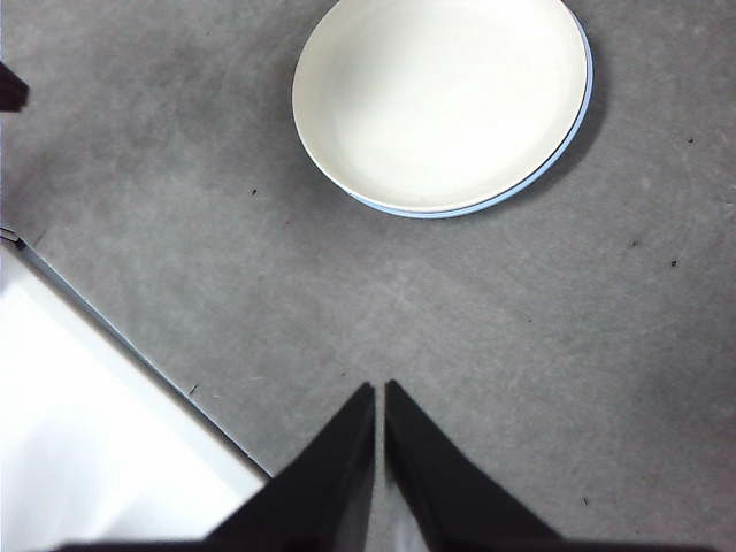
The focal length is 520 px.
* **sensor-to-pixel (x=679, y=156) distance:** 13 inches
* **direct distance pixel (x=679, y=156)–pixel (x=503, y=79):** 5 inches
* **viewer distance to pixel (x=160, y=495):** 14 inches
